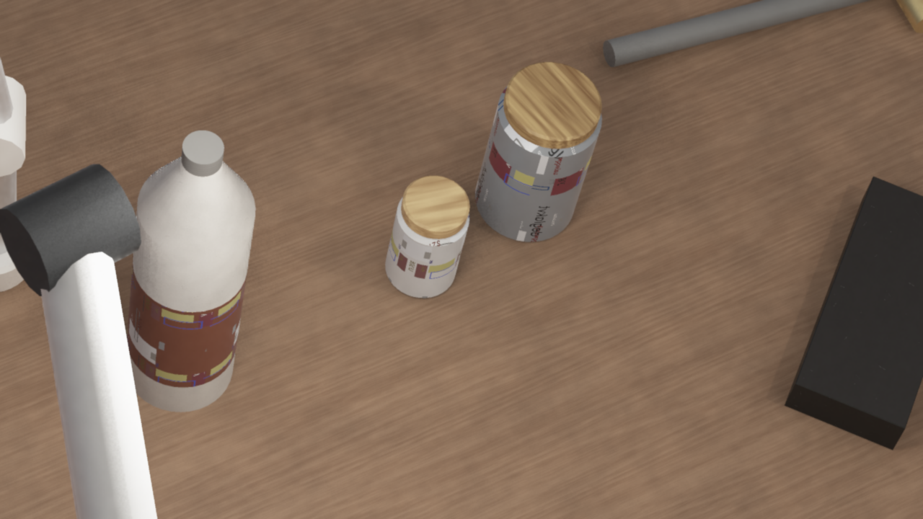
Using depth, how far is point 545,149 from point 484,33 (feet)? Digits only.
0.9

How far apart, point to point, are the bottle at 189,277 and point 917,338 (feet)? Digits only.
2.1

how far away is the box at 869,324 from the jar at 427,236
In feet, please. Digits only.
1.3

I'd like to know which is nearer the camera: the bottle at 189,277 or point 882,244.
bottle at 189,277

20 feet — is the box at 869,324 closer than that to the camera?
Yes

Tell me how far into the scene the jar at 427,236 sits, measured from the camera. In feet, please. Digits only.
7.2

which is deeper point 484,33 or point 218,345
point 484,33

